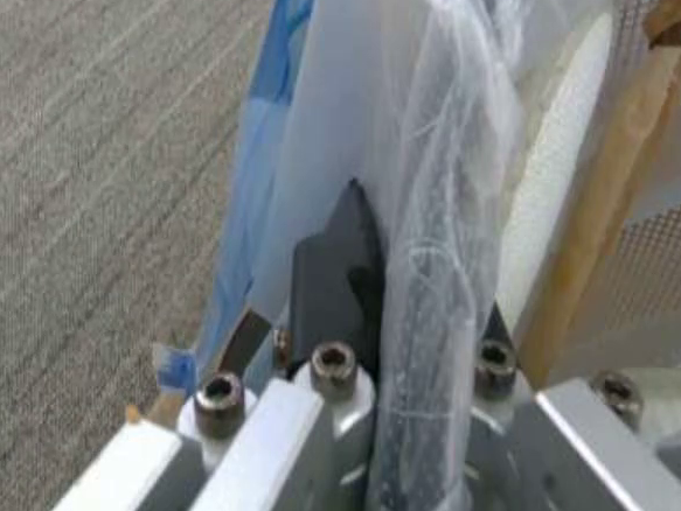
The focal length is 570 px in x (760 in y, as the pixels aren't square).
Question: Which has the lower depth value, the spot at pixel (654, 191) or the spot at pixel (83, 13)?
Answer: the spot at pixel (654, 191)

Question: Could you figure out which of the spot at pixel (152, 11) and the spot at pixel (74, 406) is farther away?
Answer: the spot at pixel (152, 11)

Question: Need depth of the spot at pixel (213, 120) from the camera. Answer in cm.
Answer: approximately 70.0 centimetres

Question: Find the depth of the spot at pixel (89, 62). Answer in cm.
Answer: approximately 69.4 centimetres

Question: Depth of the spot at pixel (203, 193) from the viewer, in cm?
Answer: approximately 64.8 centimetres

